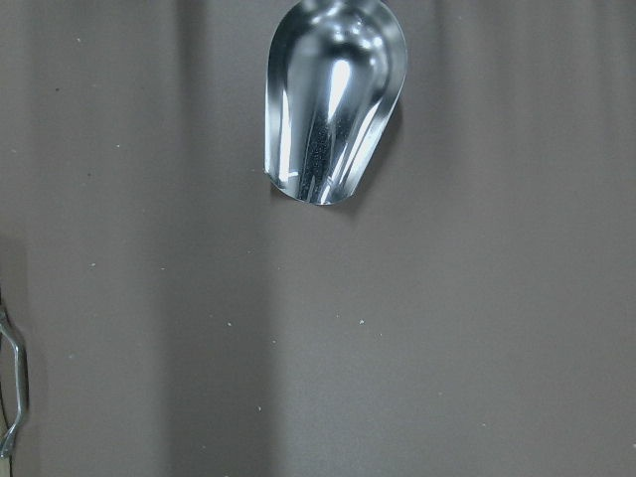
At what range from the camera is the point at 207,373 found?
35.9 centimetres

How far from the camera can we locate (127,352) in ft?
1.187

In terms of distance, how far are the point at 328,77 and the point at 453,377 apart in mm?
242

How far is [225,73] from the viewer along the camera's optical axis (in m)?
0.360

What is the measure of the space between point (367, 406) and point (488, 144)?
22.2 cm

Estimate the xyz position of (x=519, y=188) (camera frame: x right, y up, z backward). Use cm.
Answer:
(15.2, 3.7, -35.0)

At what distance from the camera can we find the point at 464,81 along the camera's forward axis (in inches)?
13.87

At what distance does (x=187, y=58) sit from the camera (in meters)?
0.362

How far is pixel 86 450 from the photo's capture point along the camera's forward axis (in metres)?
0.362

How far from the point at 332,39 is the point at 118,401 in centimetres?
31.9

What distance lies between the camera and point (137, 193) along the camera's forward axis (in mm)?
362

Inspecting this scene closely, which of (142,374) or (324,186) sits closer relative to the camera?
(324,186)

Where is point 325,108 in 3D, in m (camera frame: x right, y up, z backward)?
(0.004, 0.092, -0.329)

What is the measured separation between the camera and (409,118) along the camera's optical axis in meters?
0.354

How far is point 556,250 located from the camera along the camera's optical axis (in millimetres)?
349

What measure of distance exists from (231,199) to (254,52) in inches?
4.59

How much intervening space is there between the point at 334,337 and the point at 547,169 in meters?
0.207

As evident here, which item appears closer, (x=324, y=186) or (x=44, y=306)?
(x=324, y=186)

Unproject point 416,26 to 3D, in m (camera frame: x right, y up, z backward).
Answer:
(0.075, 0.162, -0.354)

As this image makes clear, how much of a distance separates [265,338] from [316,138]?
0.157m

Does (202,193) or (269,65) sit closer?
(269,65)
